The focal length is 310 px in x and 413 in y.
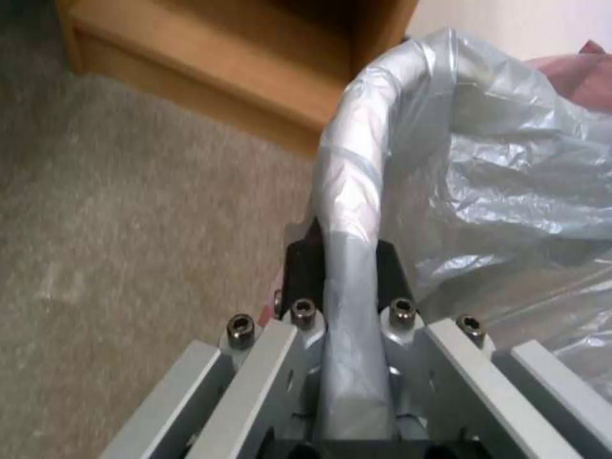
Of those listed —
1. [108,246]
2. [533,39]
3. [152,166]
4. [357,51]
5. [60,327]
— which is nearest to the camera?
[60,327]

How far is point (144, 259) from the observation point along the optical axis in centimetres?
34.9

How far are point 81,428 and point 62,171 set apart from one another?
220 mm

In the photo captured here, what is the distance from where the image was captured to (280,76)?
0.452m

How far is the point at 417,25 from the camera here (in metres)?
0.671

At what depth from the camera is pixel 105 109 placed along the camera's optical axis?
40.9 cm

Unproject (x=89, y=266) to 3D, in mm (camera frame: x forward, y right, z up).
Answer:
(326, -231, -31)

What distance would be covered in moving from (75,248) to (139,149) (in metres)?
0.123

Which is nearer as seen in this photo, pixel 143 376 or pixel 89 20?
pixel 143 376

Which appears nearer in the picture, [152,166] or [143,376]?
[143,376]

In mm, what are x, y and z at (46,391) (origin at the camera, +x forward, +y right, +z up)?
(271, -232, -110)

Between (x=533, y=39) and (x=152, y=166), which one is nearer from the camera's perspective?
(x=152, y=166)

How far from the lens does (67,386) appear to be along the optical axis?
0.910 ft

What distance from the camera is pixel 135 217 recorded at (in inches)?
14.34

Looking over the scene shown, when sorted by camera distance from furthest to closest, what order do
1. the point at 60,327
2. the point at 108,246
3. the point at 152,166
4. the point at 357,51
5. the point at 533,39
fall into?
the point at 533,39 > the point at 357,51 > the point at 152,166 > the point at 108,246 > the point at 60,327

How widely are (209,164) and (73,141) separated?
162 mm

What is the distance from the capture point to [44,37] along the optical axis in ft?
1.378

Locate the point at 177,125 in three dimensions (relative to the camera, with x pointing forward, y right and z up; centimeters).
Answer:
(43.8, -18.3, 10.9)

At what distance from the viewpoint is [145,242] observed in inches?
14.03

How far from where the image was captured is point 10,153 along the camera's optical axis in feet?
1.133

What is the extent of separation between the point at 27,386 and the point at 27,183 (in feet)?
0.558

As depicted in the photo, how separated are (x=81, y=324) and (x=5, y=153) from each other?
18.2 centimetres

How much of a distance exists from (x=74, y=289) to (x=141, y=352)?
0.085 m
